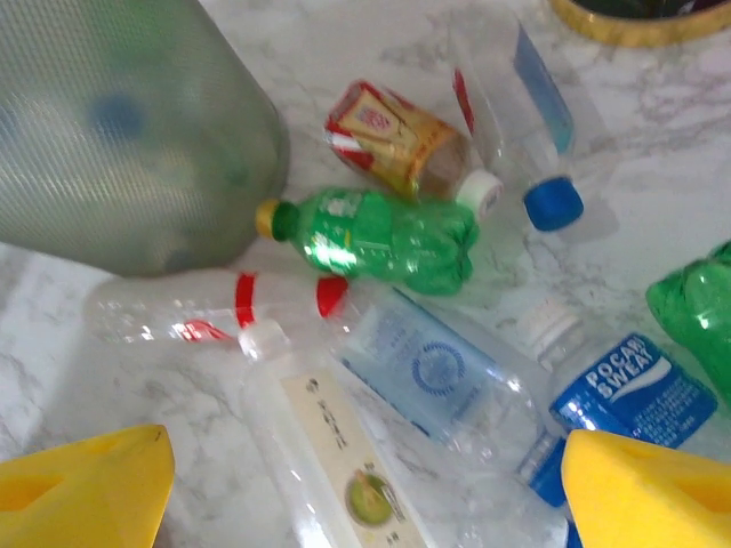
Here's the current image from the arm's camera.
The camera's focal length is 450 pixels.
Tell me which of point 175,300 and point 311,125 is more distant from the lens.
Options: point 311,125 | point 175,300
point 311,125

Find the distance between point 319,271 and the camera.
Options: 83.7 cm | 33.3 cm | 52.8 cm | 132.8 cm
33.3 cm

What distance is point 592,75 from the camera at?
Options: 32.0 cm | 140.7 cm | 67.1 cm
32.0 cm

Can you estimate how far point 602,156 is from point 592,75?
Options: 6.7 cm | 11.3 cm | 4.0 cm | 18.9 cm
6.7 cm

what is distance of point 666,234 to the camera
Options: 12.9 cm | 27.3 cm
27.3 cm

